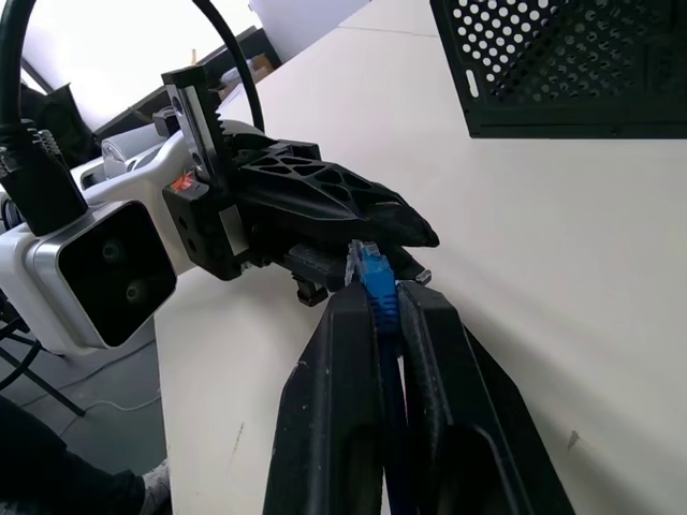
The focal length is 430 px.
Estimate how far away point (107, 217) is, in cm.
14.5
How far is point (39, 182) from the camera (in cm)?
13.1
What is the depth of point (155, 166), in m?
0.171
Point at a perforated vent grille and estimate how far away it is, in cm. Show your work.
Pixel: (535, 50)
Opposite edges: (462, 52), (641, 52)
Size in the image = 641 - 462 = 179 px
Real size ~ 9.2 cm
Depth = focal length * real size / size in the image = 430 * 9.2 / 179 = 22.1 cm
